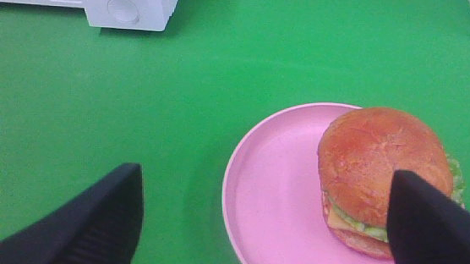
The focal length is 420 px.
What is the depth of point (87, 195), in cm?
9.0
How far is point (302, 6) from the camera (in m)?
0.608
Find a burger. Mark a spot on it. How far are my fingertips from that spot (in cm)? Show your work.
Where the fingertips would meet: at (271, 195), depth ≈ 12.0 cm
Burger: at (380, 168), depth ≈ 30.8 cm
Ahead = object depth − fingertip depth = 30.8 − 12.0 = 18.8 cm
Right of the fingertips ≈ 8.0 cm
Down from the fingertips ≈ 2.9 cm
Total distance = √(ahead² + right² + down²) = √(18.8² + 8.0² + 2.9²) = 20.6 cm
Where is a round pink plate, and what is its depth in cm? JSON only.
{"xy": [279, 220], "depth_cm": 36.9}
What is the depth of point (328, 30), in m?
0.575
